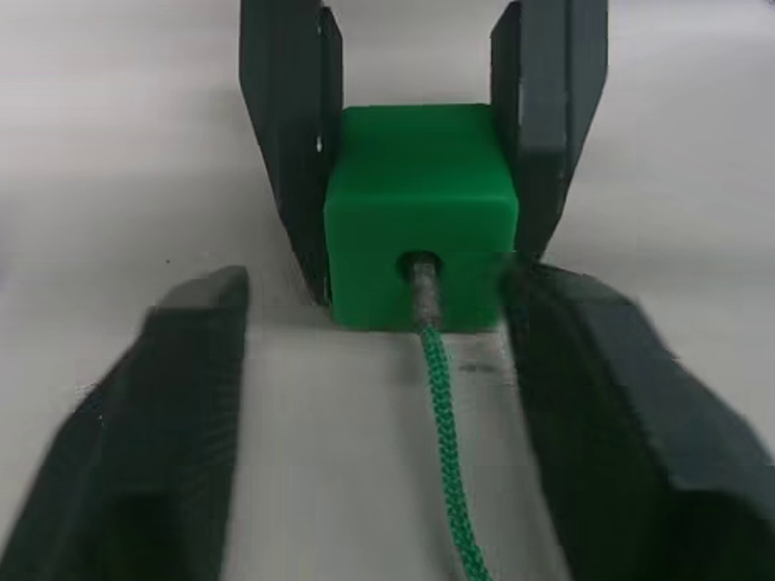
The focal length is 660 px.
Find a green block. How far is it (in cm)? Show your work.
Position in the image: (421, 182)
Opposite edges: (324, 218), (515, 218)
Apparent span = 515 − 324 = 191 px
Physical span ≈ 2.8 cm
Depth = focal length × physical span ÷ apparent span = 660 × 2.8 ÷ 191 = 9.7 cm
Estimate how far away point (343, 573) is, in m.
0.088
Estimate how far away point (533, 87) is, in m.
0.101
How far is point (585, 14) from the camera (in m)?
0.101
